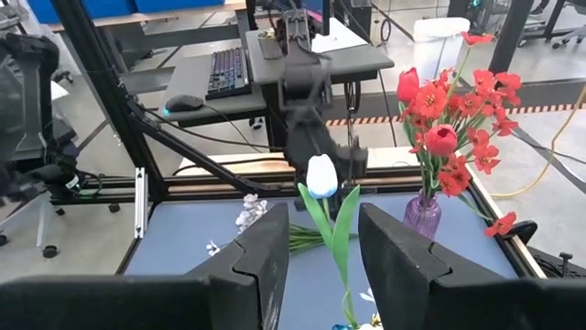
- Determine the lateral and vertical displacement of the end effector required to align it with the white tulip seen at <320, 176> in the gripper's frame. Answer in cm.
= 2.0 right, then 10.1 down
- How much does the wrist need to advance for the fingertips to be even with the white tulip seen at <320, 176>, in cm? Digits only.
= 28.2
